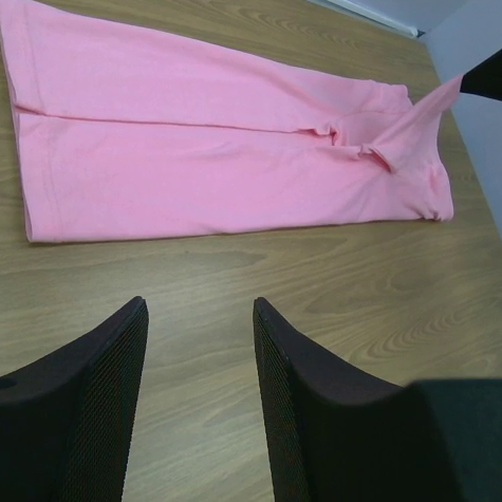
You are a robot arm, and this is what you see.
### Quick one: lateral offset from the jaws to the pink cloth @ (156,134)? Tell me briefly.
Best guess: 50 mm to the left.

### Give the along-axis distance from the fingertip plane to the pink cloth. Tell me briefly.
Roughly 259 mm ahead of the tips.

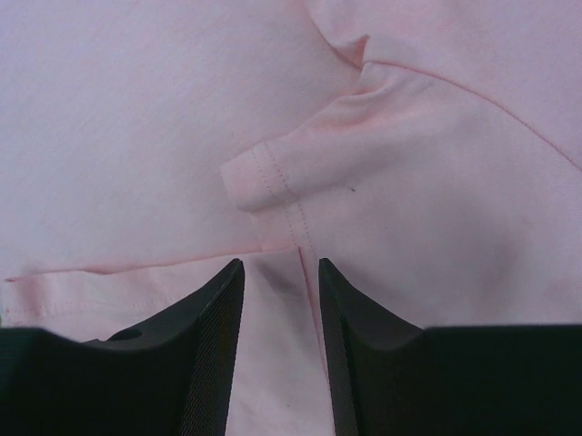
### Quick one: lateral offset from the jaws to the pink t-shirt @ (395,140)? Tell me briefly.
Best guess: 46 mm to the right.

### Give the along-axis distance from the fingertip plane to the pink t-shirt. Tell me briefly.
Roughly 34 mm ahead of the tips.

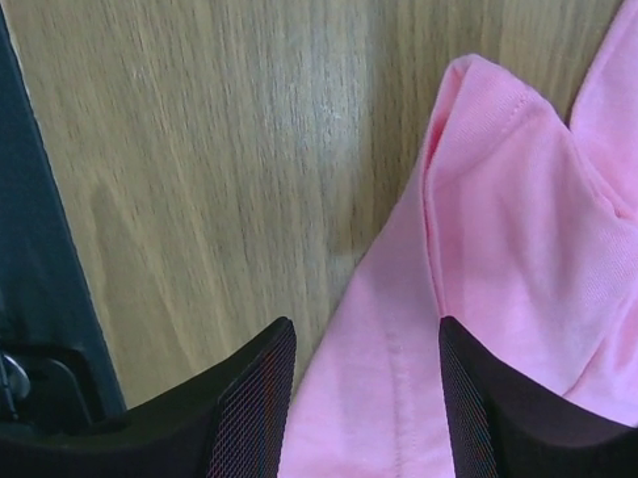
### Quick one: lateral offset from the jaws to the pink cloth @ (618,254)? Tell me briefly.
Best guess: 67 mm to the right.

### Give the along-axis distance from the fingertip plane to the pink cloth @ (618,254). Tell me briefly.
Roughly 6 mm ahead of the tips.

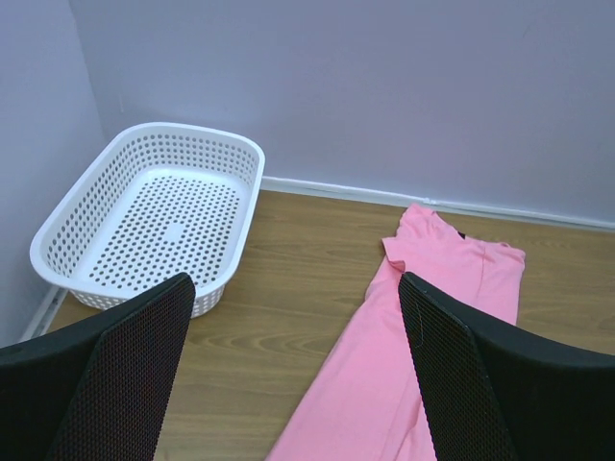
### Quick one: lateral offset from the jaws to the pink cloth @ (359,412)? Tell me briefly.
Best guess: 64 mm to the right.

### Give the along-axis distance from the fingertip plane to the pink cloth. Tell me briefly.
Roughly 34 mm ahead of the tips.

